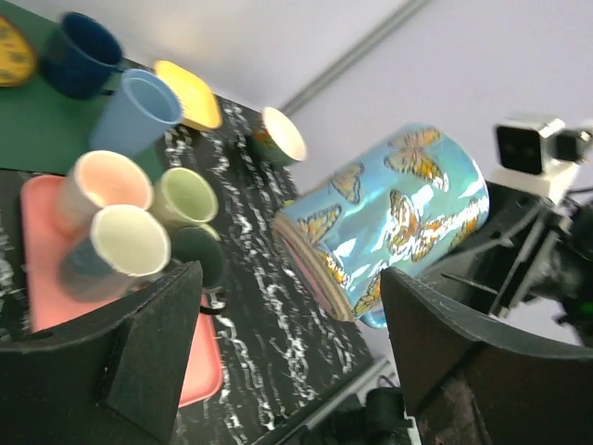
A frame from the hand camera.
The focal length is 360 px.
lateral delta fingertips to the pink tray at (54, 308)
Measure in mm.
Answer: Left 261 millimeters
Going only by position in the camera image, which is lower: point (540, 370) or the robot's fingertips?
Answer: Point (540, 370)
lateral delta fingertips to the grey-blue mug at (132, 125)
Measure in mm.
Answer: Left 217 millimeters
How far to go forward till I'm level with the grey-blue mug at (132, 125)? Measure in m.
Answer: 0.323 meters
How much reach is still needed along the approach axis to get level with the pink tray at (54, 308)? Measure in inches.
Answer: 3.9 inches
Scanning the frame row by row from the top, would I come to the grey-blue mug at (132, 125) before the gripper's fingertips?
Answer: Yes
